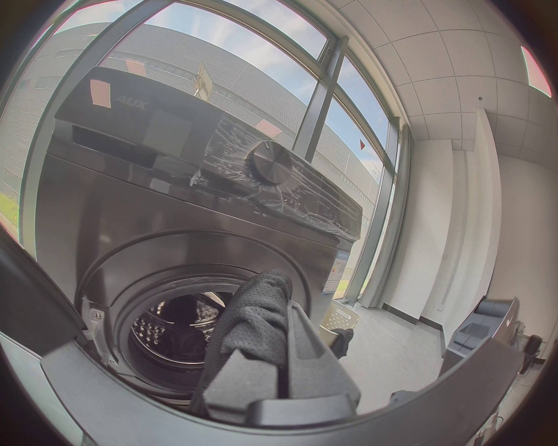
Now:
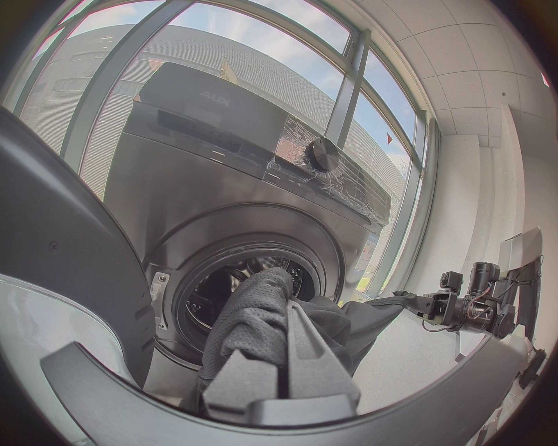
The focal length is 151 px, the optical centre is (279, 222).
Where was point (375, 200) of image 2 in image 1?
[344, 213]
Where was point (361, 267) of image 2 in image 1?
[331, 288]
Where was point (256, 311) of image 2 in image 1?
on the gripper
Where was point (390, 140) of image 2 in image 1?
[363, 146]
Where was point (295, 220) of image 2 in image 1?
[239, 247]
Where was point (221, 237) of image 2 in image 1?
[148, 272]
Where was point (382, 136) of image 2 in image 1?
[355, 143]
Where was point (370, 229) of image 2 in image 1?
[339, 247]
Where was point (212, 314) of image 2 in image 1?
[172, 343]
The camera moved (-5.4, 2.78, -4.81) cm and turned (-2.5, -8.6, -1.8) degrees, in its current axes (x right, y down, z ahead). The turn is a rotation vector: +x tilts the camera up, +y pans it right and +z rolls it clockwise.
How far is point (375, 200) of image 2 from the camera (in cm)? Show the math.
In image 1: (344, 213)
Lens distortion: too large to triangulate
Estimated depth ~ 33.4 cm
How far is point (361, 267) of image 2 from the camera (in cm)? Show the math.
In image 1: (331, 288)
Lens distortion: too large to triangulate
Estimated depth ~ 38.3 cm
